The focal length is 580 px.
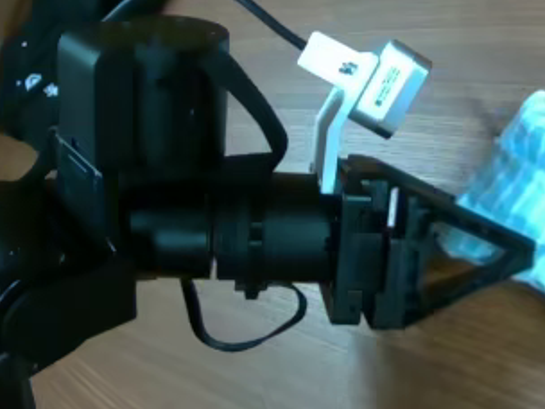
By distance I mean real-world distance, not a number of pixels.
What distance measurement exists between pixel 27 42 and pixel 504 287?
1.869 ft

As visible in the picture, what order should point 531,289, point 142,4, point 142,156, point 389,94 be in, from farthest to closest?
point 142,4 > point 531,289 > point 389,94 > point 142,156

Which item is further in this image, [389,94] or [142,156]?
[389,94]

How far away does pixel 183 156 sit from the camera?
0.244m

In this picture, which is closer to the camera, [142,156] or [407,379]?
[142,156]

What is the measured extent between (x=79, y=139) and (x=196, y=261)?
0.244 feet

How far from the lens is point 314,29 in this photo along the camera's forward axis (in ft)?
1.540

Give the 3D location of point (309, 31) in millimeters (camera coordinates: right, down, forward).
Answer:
(31, -143, 473)

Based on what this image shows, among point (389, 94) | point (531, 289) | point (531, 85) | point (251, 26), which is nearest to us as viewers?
point (389, 94)

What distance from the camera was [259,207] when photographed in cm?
26.5

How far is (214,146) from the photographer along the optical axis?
255mm

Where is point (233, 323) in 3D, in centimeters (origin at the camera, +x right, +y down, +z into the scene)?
(-2.8, 8.9, 44.8)

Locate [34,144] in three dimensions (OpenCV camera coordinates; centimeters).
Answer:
(-25.4, -6.6, 64.0)

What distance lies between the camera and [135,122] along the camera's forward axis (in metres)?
0.233

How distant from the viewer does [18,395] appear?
0.312ft

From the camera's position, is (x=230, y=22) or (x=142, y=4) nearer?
(x=230, y=22)

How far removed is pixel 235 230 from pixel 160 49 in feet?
0.282

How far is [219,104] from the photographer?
0.250 metres

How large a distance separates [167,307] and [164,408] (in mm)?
78

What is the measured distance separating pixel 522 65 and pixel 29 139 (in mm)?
515

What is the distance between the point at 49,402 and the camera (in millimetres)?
565

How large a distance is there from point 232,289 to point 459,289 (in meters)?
0.224

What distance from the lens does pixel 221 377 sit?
17.46 inches
